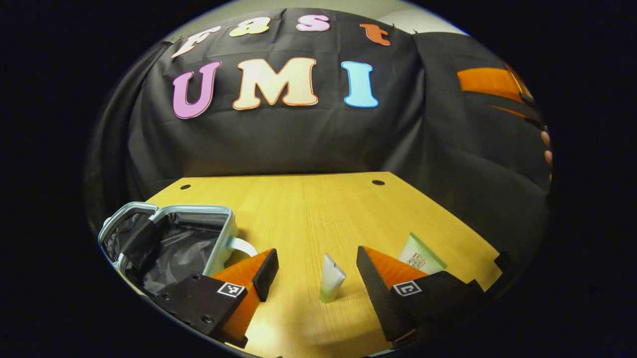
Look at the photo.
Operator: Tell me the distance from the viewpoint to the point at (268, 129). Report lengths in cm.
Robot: approx. 58.4 centimetres
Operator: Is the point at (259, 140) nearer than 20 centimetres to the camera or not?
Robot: no
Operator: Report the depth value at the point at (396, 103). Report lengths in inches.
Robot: approx. 24.3 inches
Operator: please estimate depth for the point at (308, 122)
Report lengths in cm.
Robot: approx. 59.7 centimetres
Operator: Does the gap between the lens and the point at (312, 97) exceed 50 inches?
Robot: no
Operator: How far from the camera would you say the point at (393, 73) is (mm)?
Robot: approx. 543 millimetres
